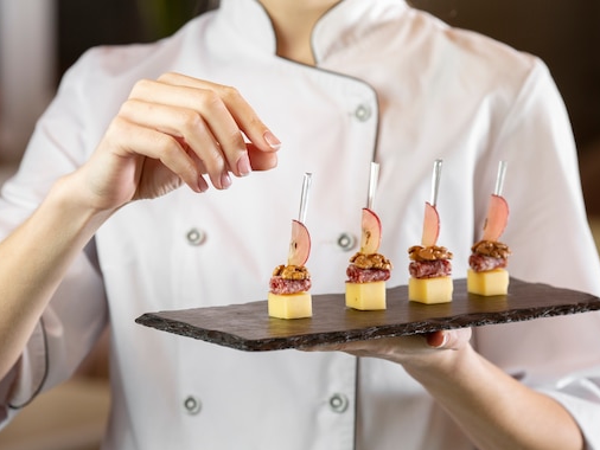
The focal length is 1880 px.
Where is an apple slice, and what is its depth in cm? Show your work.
Position in the image: (496, 218)
Opposite edges: (491, 240), (500, 195)
Size in the image = √((500 − 491)² + (240 − 195)²) = 46 px
Actual size ≈ 3.1 cm
Depth = focal length × actual size / size in the image = 1880 × 3.1 / 46 = 126.7 cm
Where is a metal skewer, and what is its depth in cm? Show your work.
Position in the image: (305, 197)
Opposite edges: (300, 222), (308, 173)
Size in the image = √((308 − 300)² + (222 − 173)²) = 50 px
Actual size ≈ 3.0 cm
Depth = focal length × actual size / size in the image = 1880 × 3.0 / 50 = 112.8 cm
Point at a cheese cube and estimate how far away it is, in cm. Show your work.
Position in the image: (431, 289)
Opposite edges: (408, 290), (453, 288)
Size in the image = √((453 − 408)² + (290 − 288)²) = 45 px
Actual size ≈ 2.9 cm
Depth = focal length × actual size / size in the image = 1880 × 2.9 / 45 = 121.2 cm
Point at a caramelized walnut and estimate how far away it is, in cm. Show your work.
Position in the image: (428, 252)
Opposite edges: (408, 252), (451, 254)
Size in the image = √((451 − 408)² + (254 − 252)²) = 43 px
Actual size ≈ 2.8 cm
Depth = focal length × actual size / size in the image = 1880 × 2.8 / 43 = 122.4 cm
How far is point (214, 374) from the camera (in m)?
1.308
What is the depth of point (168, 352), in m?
1.324
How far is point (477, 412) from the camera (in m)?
1.229
